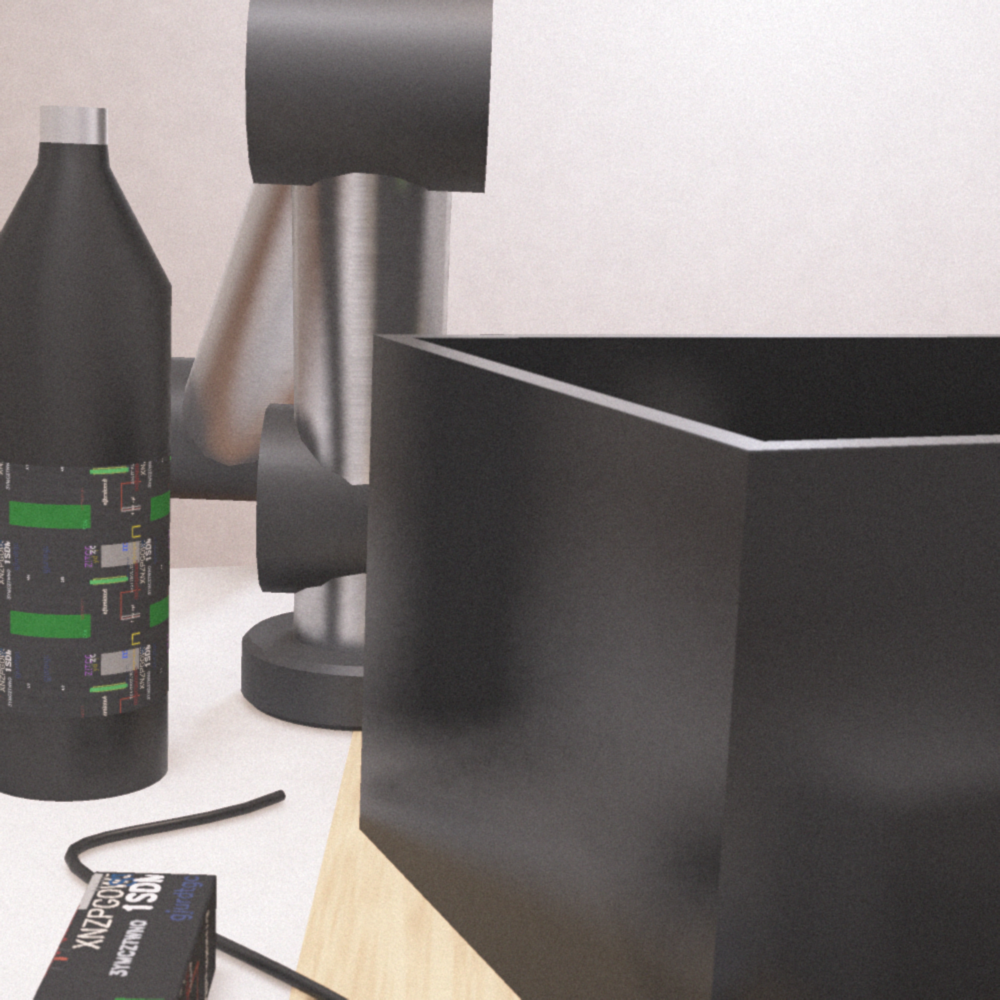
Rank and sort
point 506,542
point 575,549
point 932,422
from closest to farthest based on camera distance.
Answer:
point 575,549, point 506,542, point 932,422

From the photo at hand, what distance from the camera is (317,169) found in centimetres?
83.7

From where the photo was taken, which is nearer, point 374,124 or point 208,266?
point 374,124

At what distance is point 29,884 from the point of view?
2.386 ft

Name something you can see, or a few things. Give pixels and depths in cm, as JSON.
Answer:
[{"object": "bottle", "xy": [82, 479], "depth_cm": 79.3}]

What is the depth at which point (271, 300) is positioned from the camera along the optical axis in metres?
1.008

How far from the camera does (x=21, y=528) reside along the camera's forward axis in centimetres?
79.8

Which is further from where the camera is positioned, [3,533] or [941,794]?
[3,533]

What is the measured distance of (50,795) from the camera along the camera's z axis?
81.9cm

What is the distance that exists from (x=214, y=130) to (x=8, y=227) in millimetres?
3545

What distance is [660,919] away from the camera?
54.4 cm

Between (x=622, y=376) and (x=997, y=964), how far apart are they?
0.324 metres

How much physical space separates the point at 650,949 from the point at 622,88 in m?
3.710

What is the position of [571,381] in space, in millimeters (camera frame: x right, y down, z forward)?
(31, -52, 785)

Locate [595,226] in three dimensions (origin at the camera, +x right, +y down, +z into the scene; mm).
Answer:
(221, -633, 4158)

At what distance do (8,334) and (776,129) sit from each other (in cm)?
347.5

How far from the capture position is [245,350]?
1078mm

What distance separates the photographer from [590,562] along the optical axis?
579 mm
